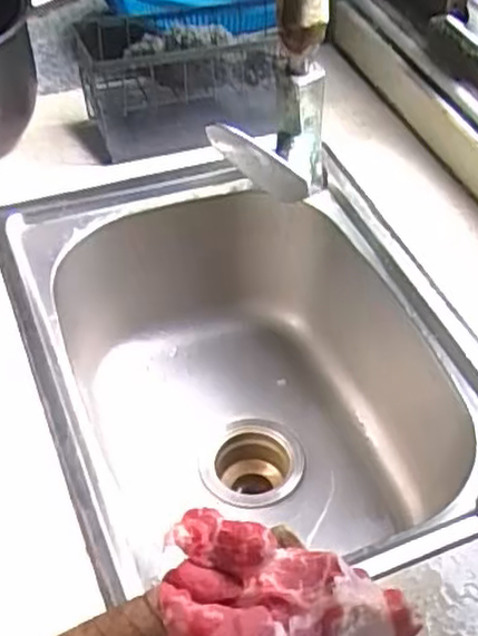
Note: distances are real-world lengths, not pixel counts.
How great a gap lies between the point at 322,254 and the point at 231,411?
0.630 ft

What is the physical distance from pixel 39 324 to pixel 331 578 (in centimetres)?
37.4

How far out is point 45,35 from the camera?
1.03m

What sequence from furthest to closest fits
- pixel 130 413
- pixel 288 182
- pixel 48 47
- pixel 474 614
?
pixel 48 47 > pixel 130 413 > pixel 288 182 > pixel 474 614

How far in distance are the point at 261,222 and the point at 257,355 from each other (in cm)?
14.8

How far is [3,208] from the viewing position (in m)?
0.76

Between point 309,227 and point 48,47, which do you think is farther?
point 48,47

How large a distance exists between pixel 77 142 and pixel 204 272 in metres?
0.18

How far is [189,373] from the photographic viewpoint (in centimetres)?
85.9

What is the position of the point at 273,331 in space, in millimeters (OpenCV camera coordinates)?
(40, 16, 891)

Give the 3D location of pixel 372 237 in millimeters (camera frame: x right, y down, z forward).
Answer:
(130, -77, 754)

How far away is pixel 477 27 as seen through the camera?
80.1cm

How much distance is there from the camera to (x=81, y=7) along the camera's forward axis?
43.06 inches

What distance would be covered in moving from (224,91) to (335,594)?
23.81 inches

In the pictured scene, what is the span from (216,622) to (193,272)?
0.54 meters

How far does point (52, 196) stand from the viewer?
770mm

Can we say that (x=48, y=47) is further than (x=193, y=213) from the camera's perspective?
Yes

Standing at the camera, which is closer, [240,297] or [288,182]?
[288,182]

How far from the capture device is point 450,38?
806 millimetres

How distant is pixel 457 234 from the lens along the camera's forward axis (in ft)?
2.48

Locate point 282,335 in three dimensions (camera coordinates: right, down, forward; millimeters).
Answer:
(50, 21, 890)

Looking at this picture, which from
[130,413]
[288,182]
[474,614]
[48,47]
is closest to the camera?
[474,614]

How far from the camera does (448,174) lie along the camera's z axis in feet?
2.65
